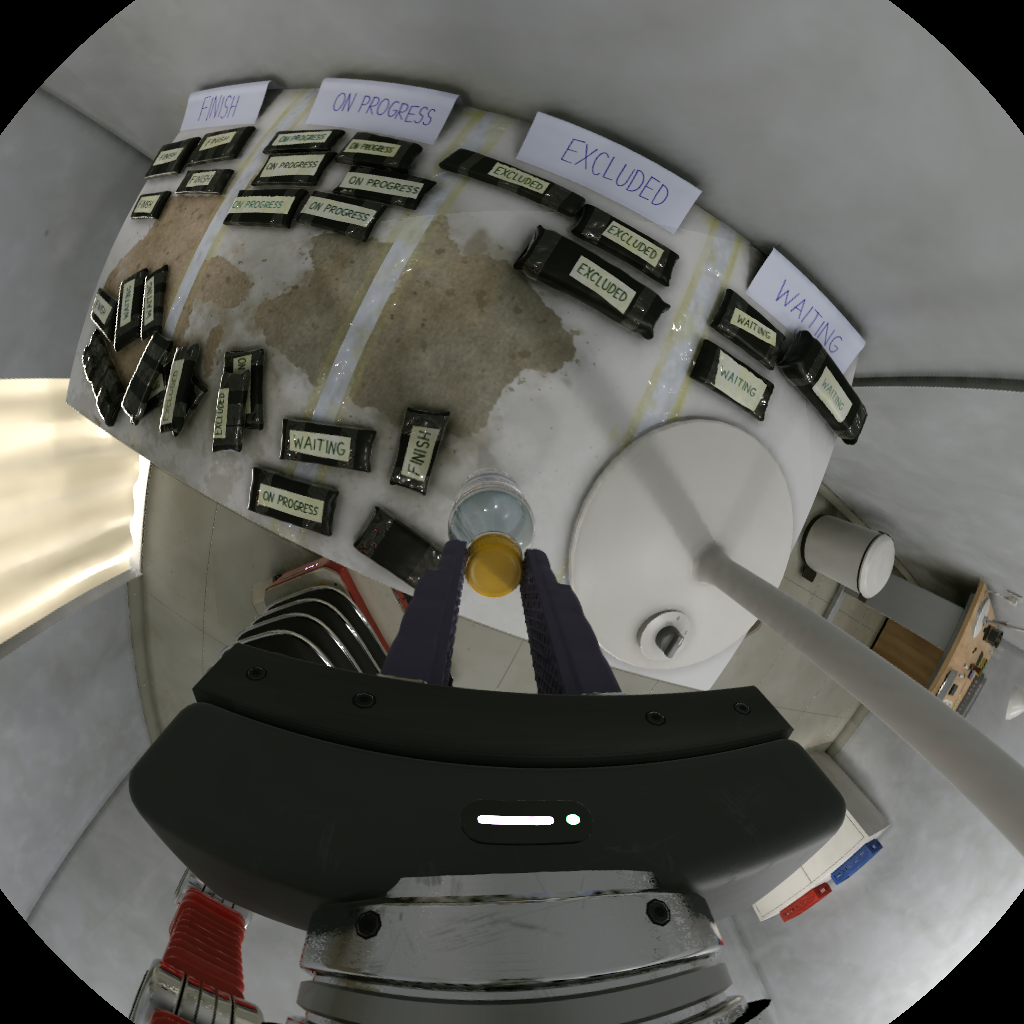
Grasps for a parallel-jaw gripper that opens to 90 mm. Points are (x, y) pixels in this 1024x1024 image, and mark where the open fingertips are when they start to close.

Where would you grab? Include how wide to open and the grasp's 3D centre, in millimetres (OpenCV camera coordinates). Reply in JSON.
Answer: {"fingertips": [[194, 200], [215, 167]], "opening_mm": 60, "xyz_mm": [-440, -470, 271]}

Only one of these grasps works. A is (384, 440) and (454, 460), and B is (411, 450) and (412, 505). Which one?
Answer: A

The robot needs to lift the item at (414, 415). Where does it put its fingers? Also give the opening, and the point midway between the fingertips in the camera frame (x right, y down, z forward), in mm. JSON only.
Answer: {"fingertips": [[391, 439], [448, 457]], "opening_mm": 63, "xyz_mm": [-95, -66, 385]}

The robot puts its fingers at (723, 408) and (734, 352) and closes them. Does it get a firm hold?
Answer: Yes

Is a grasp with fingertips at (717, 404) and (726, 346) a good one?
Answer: Yes

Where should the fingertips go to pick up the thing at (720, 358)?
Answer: [[723, 408], [739, 356]]

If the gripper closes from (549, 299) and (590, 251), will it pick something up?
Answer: Yes

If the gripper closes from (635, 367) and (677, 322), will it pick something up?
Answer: No

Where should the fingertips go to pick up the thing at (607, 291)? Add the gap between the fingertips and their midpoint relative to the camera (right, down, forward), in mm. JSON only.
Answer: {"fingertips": [[595, 328], [620, 264]], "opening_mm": 87, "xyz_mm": [103, -232, 356]}

